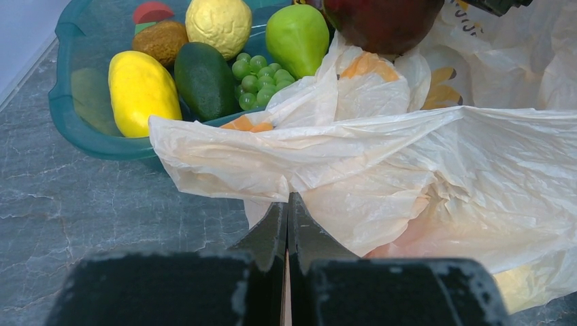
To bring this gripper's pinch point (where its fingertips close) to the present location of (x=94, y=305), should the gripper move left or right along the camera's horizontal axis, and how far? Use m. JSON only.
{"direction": "left", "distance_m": 0.018}

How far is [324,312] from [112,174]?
31.0 centimetres

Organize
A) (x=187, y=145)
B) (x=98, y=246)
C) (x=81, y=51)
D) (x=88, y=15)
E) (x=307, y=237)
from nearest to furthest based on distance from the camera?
(x=307, y=237) → (x=187, y=145) → (x=98, y=246) → (x=81, y=51) → (x=88, y=15)

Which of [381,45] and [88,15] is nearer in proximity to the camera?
[381,45]

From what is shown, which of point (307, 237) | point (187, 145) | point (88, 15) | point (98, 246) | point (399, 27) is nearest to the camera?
point (307, 237)

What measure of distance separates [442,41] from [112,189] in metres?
0.30

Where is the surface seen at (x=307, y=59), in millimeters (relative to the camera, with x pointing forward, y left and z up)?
(300, -15, 107)

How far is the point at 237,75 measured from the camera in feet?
1.03

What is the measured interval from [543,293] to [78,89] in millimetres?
365

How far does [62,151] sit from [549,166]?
1.297 feet

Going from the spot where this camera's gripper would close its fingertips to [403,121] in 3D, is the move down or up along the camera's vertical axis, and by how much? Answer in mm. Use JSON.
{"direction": "up", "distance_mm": 40}

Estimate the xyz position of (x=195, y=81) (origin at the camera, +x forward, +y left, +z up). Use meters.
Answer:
(0.278, 0.092, 0.078)

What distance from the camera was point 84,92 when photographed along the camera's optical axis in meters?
0.25

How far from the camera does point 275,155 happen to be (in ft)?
0.47

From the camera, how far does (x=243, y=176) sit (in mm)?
148

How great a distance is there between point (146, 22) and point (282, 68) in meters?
0.21

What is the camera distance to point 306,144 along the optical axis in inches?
5.70

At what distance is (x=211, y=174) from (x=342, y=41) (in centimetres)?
12.5

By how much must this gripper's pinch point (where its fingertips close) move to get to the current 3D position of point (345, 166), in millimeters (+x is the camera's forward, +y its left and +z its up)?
(1, -29, 17)

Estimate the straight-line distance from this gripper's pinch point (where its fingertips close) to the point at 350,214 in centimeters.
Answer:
3.3

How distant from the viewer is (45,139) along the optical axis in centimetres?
30.5

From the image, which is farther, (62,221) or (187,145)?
(62,221)

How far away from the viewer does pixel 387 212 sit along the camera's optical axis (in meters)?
0.15

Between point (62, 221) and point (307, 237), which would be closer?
point (307, 237)

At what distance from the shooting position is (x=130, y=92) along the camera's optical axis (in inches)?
10.35

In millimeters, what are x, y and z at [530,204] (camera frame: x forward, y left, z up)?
(157, -128, -21)

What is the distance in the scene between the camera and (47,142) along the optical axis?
0.30 m
